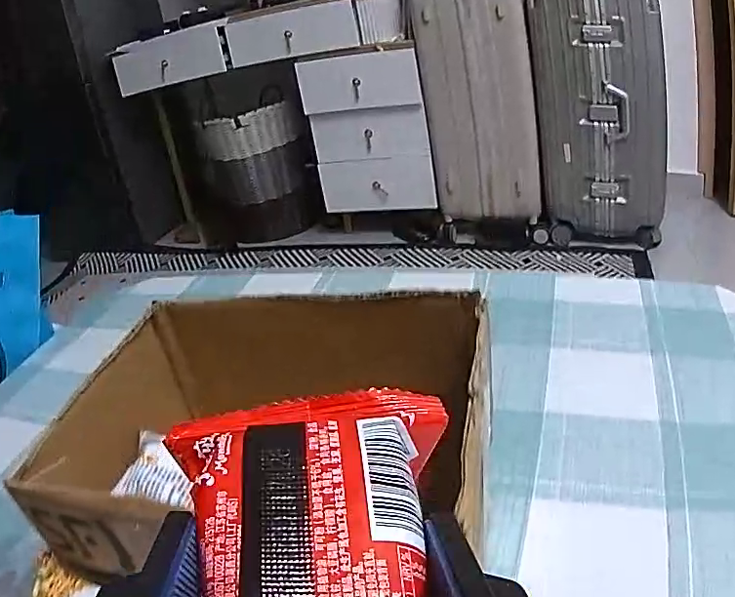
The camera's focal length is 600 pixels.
[INFO] closest between the open cardboard box near (x=87, y=527) and the checked tabletop near (x=623, y=489): The open cardboard box
[INFO] distance from camera to the red noodle packet near (x=331, y=547): 104 mm
[INFO] the checked tabletop near (x=623, y=489) → the point at (x=45, y=14) length: 2233 mm
[INFO] the point at (x=420, y=580) depth value: 101 mm
[INFO] distance from camera to the point at (x=124, y=219): 2113 mm
